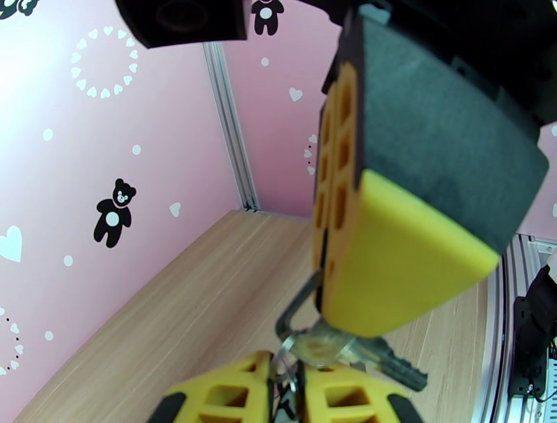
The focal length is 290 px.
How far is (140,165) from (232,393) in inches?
25.39

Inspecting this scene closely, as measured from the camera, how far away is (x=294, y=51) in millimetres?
612

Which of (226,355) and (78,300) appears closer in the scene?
(226,355)

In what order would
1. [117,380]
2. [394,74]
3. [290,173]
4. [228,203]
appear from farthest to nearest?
[228,203]
[290,173]
[117,380]
[394,74]

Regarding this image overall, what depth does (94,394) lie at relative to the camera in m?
0.360

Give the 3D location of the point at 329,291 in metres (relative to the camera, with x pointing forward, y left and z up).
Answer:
(0.061, -0.009, -0.016)

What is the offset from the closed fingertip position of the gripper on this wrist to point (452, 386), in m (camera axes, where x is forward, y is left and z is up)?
(0.205, -0.227, -0.183)

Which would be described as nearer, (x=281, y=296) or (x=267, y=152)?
(x=281, y=296)

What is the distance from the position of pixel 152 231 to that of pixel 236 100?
0.425 m

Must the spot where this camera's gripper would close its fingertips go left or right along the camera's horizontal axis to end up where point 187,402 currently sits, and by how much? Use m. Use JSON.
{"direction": "left", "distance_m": 0.026}

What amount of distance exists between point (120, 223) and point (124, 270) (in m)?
0.108

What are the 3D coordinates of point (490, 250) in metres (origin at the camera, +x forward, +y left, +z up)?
(0.044, -0.039, -0.006)

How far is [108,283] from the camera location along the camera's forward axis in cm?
55.1

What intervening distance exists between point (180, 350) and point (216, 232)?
38.3cm

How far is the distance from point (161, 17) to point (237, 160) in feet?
2.638

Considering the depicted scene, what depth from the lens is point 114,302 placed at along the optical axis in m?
0.562

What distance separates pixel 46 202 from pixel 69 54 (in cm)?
30.8

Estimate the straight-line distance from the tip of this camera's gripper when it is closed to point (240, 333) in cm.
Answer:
41.5

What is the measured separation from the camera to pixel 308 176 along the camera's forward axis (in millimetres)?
775

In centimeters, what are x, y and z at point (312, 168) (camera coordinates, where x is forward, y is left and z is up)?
(75.6, -7.0, 12.9)

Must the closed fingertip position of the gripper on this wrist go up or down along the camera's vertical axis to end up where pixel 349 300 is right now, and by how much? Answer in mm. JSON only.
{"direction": "up", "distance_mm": 32}

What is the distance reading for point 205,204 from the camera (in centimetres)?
79.4

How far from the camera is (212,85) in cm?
75.2

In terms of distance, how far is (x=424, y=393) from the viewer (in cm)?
30.3

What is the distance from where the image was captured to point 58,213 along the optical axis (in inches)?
17.31

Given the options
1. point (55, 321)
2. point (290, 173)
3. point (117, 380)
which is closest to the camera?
point (117, 380)
